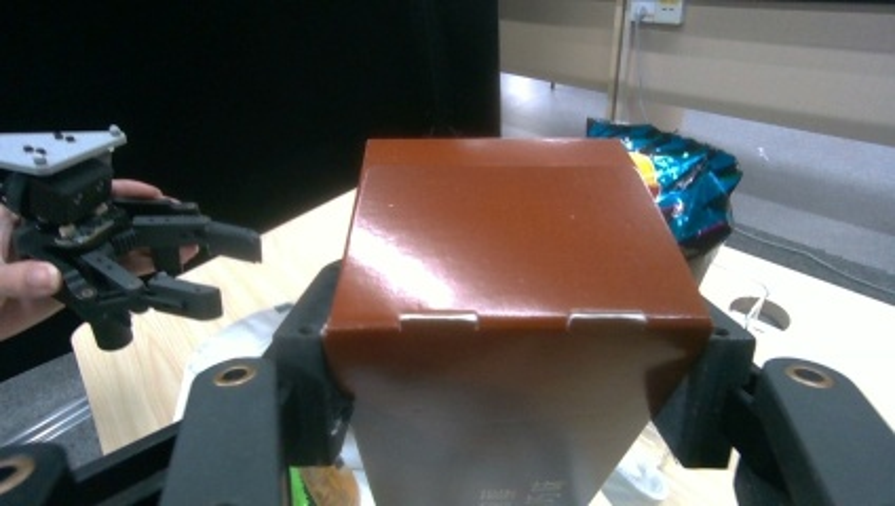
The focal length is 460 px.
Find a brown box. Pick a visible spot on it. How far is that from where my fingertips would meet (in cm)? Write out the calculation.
Where the fingertips would meet: pixel (483, 280), depth: about 11.2 cm
Brown box: pixel (520, 323), depth: about 6.5 cm
Ahead = object depth - fingertip depth = 6.5 - 11.2 = -4.7 cm
Right of the fingertips: about 0.2 cm
Down from the fingertips: about 0.3 cm
Total distance = sqrt(ahead^2 + right^2 + down^2) = sqrt((-4.7)^2 + 0.2^2 + 0.3^2) = 4.7 cm
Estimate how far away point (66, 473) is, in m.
0.055
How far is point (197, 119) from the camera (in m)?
1.190
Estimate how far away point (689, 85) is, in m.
1.471
